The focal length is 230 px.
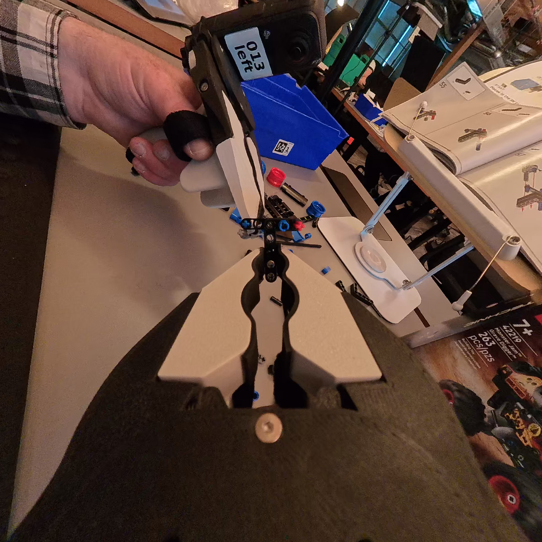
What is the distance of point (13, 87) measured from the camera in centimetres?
17.4

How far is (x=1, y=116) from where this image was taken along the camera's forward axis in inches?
8.20

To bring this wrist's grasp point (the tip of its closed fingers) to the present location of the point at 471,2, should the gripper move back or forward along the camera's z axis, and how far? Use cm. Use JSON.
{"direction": "forward", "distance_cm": 412.1}

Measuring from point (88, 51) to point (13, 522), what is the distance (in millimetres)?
293

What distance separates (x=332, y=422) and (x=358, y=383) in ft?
0.053

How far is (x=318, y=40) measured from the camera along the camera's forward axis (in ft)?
0.579

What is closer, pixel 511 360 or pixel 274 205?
pixel 511 360

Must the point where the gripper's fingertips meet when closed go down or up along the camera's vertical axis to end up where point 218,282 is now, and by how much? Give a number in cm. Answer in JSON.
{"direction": "down", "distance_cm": 2.0}

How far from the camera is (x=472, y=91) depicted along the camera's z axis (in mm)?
339

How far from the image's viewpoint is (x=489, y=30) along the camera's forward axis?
469.2 centimetres

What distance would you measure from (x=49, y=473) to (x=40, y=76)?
26.9cm

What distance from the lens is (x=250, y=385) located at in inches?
7.66

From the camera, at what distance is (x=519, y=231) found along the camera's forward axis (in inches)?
9.91

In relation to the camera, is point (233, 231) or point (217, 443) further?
point (233, 231)

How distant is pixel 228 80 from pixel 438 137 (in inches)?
12.01

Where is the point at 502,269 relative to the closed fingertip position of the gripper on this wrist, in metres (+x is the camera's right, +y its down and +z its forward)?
(0.259, 0.013, 0.102)

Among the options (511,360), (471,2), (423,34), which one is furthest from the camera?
(471,2)

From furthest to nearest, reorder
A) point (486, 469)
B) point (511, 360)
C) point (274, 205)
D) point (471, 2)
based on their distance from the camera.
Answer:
point (471, 2)
point (274, 205)
point (486, 469)
point (511, 360)

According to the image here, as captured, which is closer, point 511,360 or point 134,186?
point 511,360

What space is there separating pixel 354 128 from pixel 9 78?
2.560m

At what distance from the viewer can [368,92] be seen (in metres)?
2.028

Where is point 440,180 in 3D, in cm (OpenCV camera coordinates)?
(22.2, -11.8, 29.8)

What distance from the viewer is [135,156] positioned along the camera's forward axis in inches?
8.07

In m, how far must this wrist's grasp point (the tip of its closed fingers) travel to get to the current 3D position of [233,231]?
0.163

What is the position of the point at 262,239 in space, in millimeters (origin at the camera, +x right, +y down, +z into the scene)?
(-11, -45, 325)

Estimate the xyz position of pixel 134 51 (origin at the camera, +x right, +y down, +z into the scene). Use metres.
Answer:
(-0.102, -0.165, 0.170)

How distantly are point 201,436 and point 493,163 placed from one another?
1.387 feet
